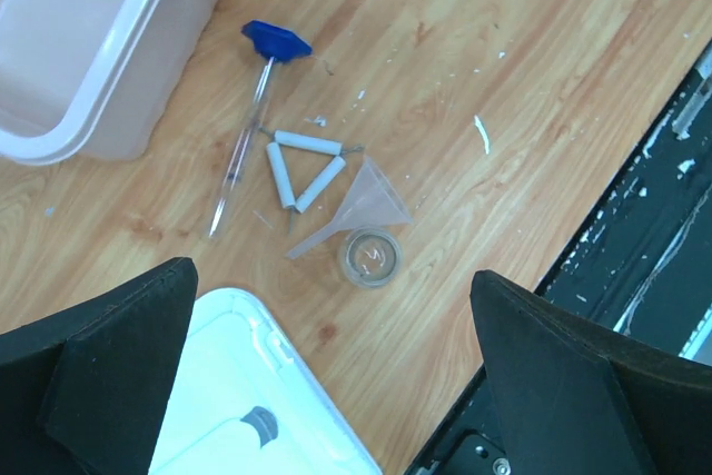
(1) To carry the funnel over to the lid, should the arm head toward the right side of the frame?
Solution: no
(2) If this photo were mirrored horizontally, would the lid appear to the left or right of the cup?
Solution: right
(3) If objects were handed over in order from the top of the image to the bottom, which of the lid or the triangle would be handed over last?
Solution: the lid
